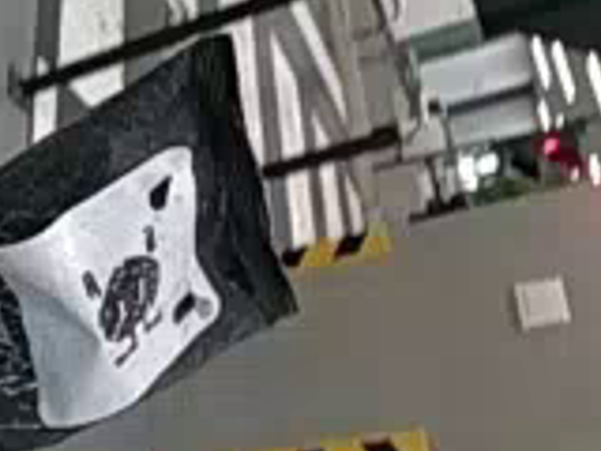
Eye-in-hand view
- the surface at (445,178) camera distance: 10.6 meters
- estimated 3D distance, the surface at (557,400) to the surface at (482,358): 0.2 meters
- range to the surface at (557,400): 2.1 meters
